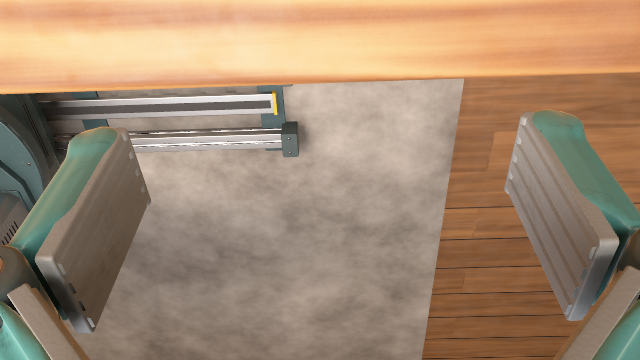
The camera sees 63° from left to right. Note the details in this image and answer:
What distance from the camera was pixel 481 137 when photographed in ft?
4.407

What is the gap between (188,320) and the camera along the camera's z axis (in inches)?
72.20

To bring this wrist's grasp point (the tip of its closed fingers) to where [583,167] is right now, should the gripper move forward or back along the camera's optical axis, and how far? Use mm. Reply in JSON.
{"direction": "back", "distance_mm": 29}

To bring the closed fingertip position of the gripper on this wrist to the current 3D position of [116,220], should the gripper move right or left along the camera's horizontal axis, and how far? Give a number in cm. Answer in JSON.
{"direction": "left", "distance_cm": 4.9}

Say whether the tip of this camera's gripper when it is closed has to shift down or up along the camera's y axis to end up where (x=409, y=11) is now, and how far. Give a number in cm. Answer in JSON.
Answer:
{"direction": "up", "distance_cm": 10.9}

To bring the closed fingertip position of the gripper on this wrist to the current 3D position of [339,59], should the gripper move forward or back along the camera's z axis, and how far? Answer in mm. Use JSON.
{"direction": "forward", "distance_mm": 242}

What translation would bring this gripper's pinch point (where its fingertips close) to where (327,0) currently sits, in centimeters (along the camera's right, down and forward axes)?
(0.4, -11.5, 21.5)

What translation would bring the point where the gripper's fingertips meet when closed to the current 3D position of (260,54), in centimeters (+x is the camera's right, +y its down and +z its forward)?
(-4.4, -8.4, 24.0)

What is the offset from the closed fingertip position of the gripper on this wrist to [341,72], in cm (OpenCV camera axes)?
(1.5, -7.3, 24.9)

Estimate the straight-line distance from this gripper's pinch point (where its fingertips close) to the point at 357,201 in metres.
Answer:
1.347

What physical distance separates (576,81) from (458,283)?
0.759m

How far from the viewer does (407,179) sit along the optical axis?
142.6 centimetres

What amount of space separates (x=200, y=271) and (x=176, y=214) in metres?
0.251

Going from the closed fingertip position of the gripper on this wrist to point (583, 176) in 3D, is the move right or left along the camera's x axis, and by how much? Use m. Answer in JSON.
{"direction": "right", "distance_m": 0.052}

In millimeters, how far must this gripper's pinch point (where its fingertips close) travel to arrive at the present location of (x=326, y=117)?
1173

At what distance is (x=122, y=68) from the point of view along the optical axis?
1.258 feet

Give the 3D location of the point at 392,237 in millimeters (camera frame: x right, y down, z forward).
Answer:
(218, 173, 1569)

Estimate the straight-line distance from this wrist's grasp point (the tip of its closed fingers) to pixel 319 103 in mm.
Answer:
1152

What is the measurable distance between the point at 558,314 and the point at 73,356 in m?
1.991

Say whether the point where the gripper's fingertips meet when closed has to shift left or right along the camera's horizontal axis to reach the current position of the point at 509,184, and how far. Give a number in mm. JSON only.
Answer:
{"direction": "right", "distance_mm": 48}
